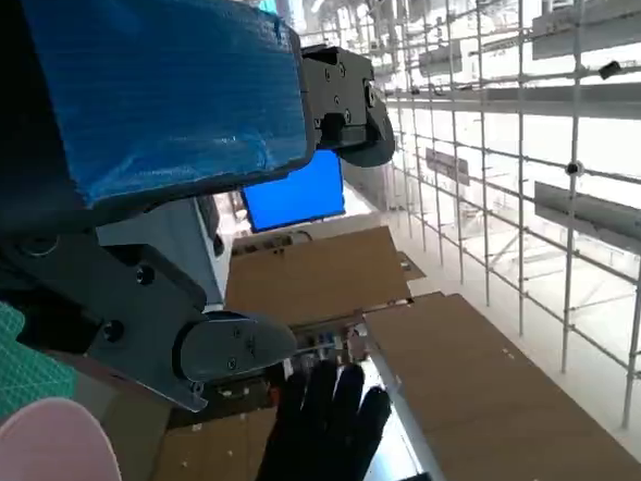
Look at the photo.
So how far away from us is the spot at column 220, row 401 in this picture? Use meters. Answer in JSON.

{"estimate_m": 3.109}

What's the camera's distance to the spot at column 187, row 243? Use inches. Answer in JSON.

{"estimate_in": 43.9}

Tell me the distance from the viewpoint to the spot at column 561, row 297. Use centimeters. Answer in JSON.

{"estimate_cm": 337.3}

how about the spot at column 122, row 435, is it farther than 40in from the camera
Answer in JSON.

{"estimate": true}

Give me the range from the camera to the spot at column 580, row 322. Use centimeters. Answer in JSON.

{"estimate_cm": 321.0}

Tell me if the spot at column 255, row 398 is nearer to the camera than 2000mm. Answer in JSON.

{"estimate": false}

